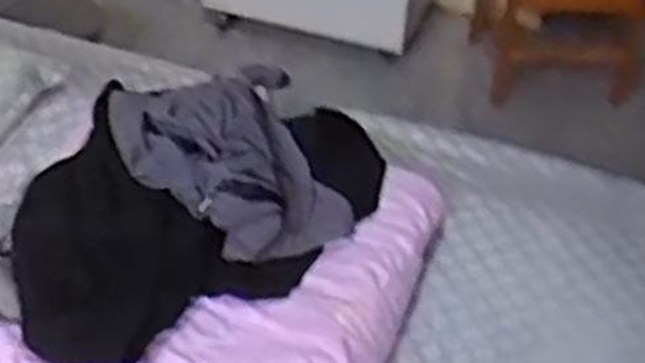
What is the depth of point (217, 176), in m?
1.403
